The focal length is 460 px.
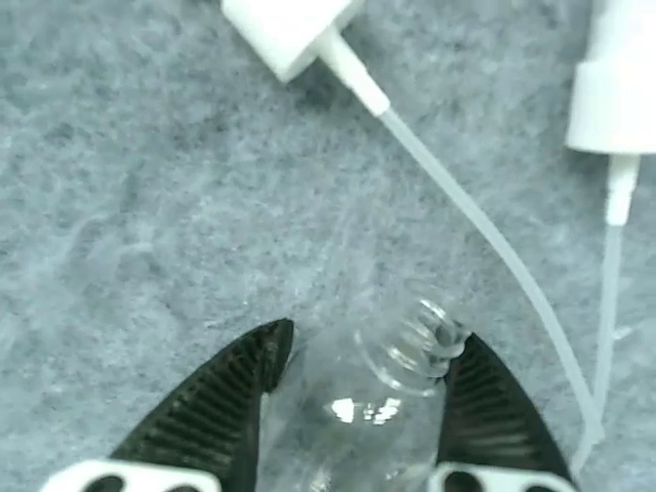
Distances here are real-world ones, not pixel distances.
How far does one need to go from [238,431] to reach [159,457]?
15 millimetres

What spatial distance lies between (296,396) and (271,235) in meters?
0.05

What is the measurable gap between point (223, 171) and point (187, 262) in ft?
0.09

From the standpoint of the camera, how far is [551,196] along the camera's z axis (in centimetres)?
11.0

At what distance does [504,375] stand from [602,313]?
4.0 cm

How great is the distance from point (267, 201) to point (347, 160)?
22 mm

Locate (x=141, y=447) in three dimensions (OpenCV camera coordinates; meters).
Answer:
(-0.033, 0.033, 0.077)

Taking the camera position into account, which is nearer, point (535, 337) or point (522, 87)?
point (522, 87)

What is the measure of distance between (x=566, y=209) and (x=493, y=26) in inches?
1.80

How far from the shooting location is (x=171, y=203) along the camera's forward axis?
0.375 ft

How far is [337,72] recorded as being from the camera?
0.297 feet

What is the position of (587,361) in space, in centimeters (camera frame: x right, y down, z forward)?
(6.8, 3.2, 12.8)

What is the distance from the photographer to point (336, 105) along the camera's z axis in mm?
104

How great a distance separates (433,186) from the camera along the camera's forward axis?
0.11 metres

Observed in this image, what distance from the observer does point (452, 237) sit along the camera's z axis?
115mm

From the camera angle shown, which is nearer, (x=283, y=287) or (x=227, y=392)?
(x=227, y=392)

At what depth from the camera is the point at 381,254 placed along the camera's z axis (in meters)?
0.12

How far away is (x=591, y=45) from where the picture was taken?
9.2 centimetres

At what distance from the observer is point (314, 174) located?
11.0cm

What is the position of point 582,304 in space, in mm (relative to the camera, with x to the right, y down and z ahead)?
(63, 15, 121)
